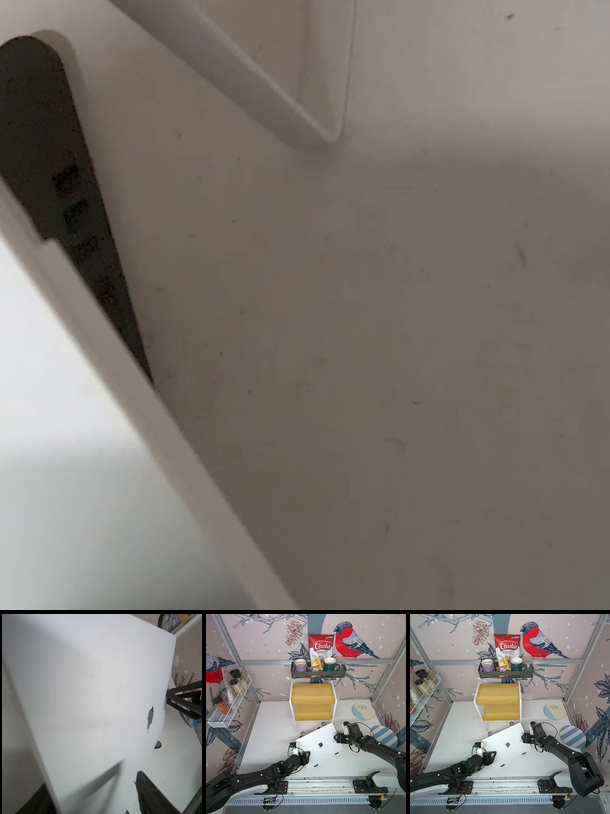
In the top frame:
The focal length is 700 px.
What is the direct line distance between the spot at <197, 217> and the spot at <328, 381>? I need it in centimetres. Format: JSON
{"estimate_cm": 5.4}
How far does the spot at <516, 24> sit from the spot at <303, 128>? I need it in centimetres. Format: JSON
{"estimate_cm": 5.2}
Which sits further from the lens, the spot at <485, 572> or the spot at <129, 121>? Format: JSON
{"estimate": "spot at <129, 121>"}
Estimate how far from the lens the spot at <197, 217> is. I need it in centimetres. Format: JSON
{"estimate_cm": 18.5}
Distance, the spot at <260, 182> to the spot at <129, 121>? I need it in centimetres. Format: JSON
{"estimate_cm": 4.6}
